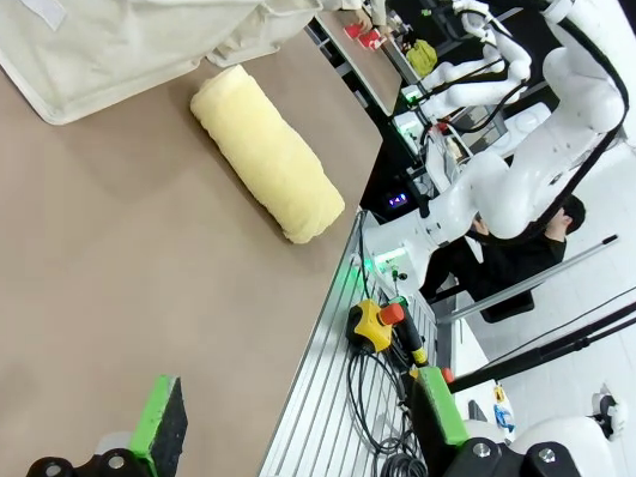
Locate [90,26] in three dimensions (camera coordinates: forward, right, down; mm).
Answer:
(257, -160, -155)

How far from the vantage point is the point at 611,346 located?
194.3cm

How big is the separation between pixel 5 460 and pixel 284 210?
0.373 meters

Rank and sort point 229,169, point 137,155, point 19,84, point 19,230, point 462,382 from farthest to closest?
1. point 462,382
2. point 229,169
3. point 137,155
4. point 19,84
5. point 19,230

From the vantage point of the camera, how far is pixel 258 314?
16.17 inches

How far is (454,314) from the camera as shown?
131.0 cm

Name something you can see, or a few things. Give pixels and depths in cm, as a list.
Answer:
- yellow towel (267, 152): 46.1 cm

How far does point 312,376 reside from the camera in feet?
2.185

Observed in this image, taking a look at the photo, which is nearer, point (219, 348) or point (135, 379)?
point (135, 379)

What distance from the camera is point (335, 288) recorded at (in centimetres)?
85.5

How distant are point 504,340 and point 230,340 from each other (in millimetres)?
2621

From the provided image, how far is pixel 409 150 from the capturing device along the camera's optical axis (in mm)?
2044

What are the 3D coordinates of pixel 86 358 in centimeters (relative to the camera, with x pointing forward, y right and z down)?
(24.8, -15.0, 7.7)

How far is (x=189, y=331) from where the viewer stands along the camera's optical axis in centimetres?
33.3

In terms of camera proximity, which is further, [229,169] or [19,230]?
[229,169]

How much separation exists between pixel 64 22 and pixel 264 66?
1.567ft

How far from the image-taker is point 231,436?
0.315 m

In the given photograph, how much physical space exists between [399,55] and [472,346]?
7.338 ft
